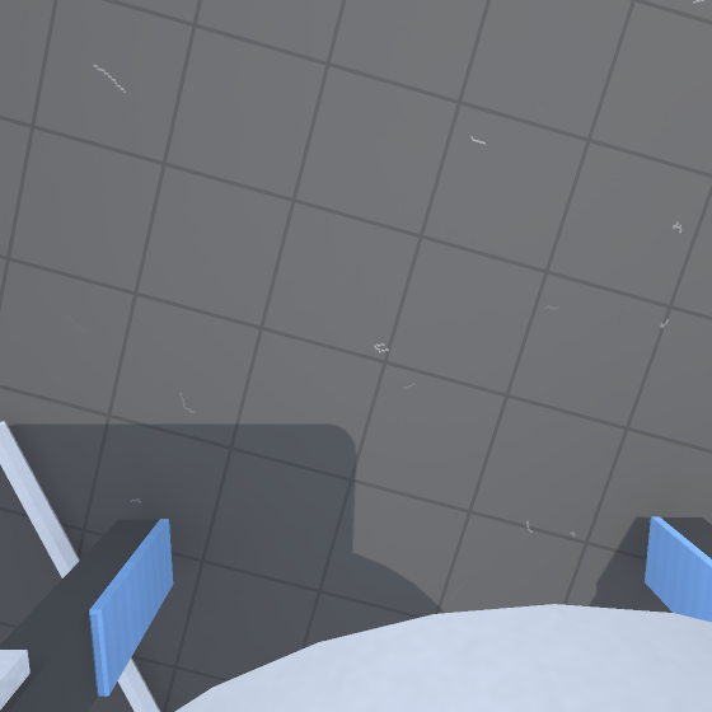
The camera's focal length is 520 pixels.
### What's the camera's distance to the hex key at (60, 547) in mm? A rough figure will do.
That's 96 mm.

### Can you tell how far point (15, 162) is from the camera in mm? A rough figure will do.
Estimated at 91 mm.

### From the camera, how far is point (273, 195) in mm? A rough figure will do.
91 mm or so.

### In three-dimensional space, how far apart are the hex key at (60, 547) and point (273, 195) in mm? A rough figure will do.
The distance is about 76 mm.

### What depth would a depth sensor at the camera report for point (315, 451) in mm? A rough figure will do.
About 97 mm.

